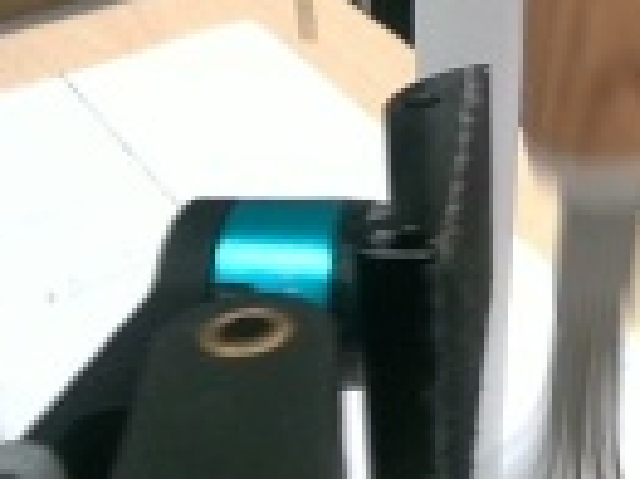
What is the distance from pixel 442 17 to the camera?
182mm

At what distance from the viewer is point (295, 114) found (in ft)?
2.180

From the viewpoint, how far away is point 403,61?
0.723 m

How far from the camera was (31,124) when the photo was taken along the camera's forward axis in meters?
0.670

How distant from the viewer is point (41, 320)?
21.31 inches

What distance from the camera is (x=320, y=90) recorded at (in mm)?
682

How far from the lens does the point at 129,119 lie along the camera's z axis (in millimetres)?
667

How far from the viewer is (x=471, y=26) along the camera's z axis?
18.0cm
